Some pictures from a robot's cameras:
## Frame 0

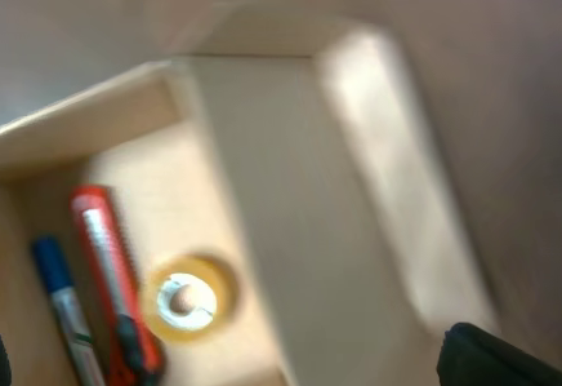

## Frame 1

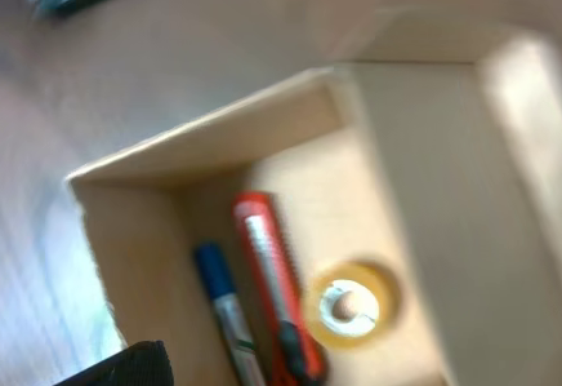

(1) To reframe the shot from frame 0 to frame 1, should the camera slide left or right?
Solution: left
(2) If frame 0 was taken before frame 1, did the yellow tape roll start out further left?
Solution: yes
